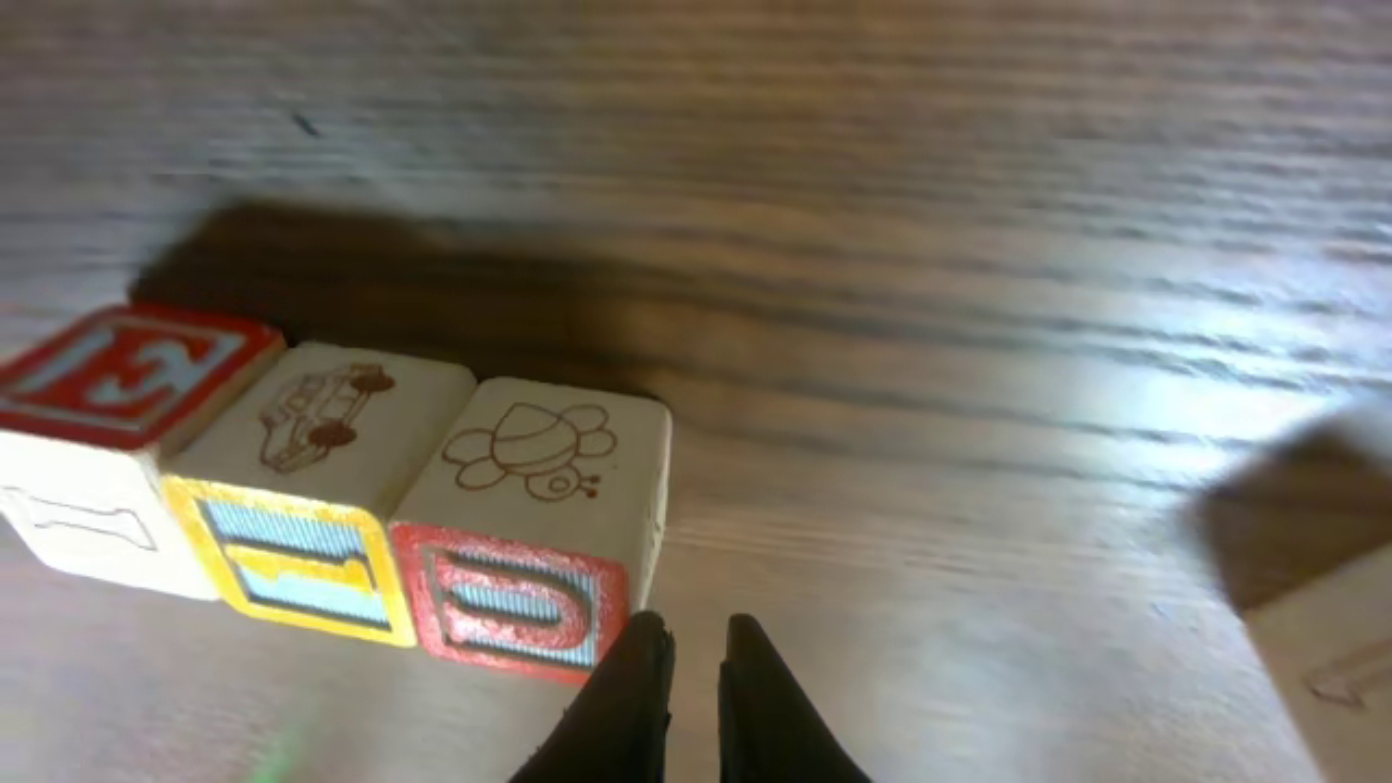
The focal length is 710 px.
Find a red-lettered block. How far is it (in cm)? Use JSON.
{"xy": [114, 392], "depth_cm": 9.7}
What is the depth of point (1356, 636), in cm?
9.8
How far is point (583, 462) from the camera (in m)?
0.097
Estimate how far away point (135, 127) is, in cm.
9.5
